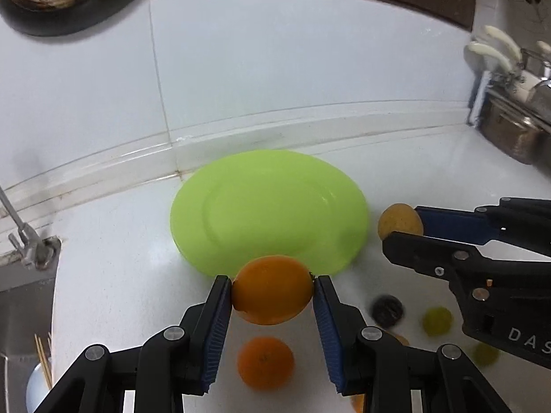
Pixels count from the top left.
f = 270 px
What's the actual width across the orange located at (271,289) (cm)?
3
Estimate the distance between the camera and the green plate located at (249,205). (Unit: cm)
31
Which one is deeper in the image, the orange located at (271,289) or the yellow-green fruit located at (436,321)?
yellow-green fruit
